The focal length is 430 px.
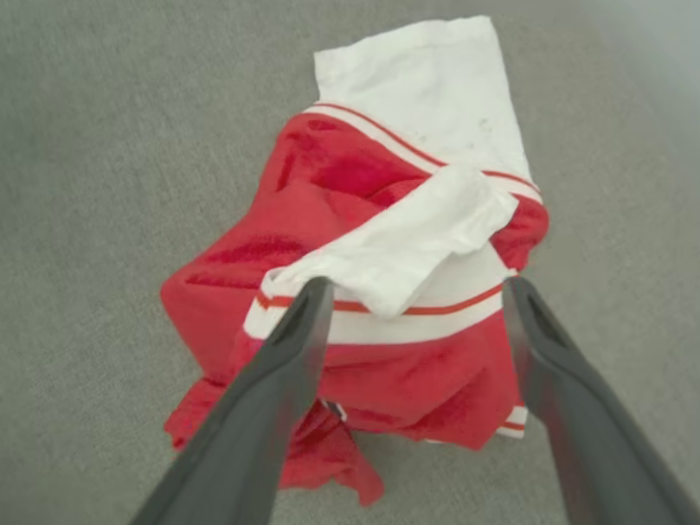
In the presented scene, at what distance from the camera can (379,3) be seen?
0.283 meters

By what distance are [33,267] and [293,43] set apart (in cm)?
19.6

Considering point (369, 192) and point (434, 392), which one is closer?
point (434, 392)

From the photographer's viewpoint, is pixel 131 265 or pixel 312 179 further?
pixel 131 265

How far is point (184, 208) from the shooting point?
24.7 centimetres

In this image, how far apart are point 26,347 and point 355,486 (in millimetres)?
188

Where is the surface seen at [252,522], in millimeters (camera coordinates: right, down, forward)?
(-15, 40, 66)

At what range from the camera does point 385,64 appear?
0.846ft

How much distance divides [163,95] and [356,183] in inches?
5.20

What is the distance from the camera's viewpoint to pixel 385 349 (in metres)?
0.158

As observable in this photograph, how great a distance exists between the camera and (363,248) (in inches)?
6.49

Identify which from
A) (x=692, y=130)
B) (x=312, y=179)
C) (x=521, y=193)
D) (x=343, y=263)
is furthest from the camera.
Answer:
(x=692, y=130)

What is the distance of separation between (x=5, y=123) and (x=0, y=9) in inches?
3.09

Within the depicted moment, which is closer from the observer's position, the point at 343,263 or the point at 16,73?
the point at 343,263

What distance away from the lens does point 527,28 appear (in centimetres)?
29.6

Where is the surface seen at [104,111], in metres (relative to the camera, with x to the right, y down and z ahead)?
(-0.140, -0.087, 0.260)

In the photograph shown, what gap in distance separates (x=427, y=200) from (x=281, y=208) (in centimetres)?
6.6

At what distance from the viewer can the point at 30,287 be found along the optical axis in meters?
0.246

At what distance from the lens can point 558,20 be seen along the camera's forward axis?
30.5cm

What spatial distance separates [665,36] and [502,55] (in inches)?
10.32

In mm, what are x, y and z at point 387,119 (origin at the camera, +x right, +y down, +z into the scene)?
(22, -85, 250)

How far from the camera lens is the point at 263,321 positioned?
144 mm

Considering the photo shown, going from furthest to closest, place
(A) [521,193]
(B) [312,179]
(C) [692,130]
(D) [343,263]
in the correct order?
(C) [692,130] → (A) [521,193] → (B) [312,179] → (D) [343,263]
